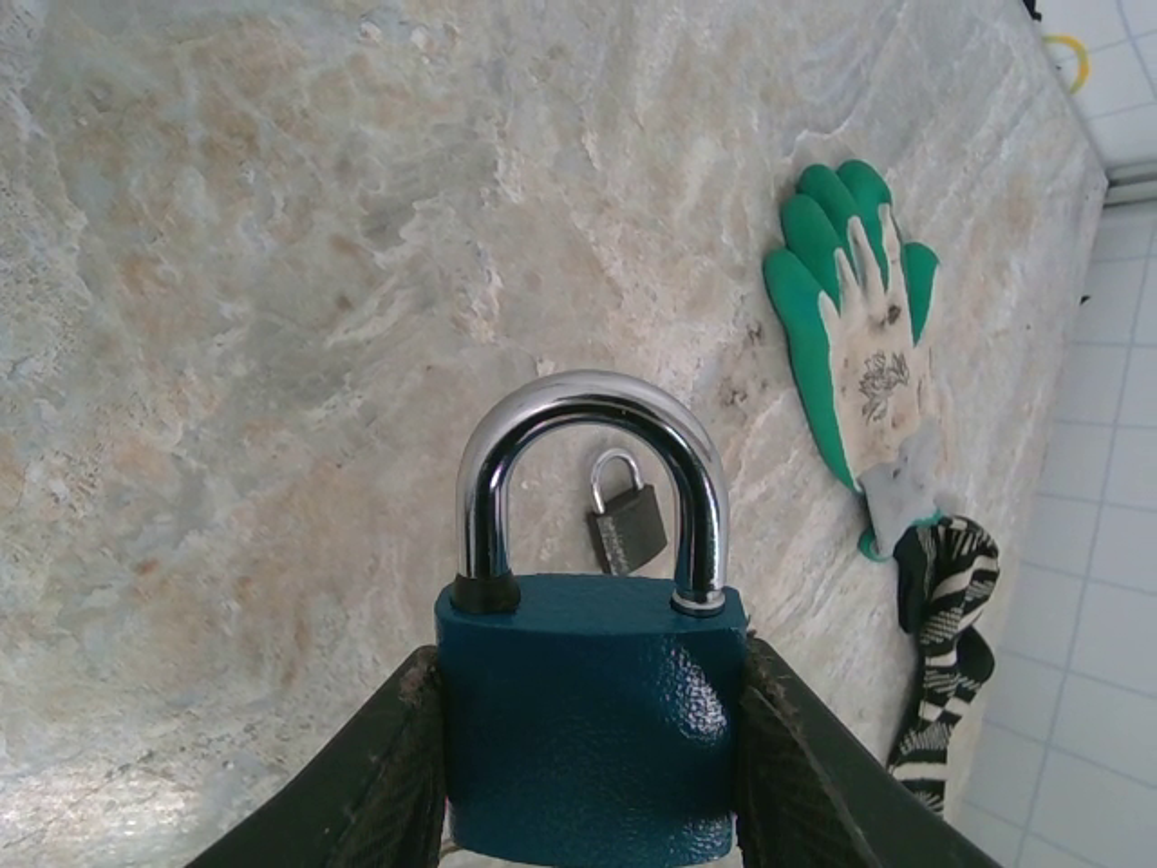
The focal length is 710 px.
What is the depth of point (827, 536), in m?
0.39
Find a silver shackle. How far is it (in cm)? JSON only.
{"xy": [624, 402], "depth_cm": 7.9}
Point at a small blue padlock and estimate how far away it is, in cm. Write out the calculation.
Pixel: (592, 686)
Edge pixels: (438, 619), (745, 619)
Size in pixels = 745 − 438 = 307 px
Physical size ≈ 3.7 cm
Depth = focal length × physical size ÷ size in pixels = 710 × 3.7 ÷ 307 = 8.6 cm
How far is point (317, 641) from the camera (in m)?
0.22
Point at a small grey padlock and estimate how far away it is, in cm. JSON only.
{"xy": [628, 534], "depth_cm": 28.5}
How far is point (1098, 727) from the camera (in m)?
0.56
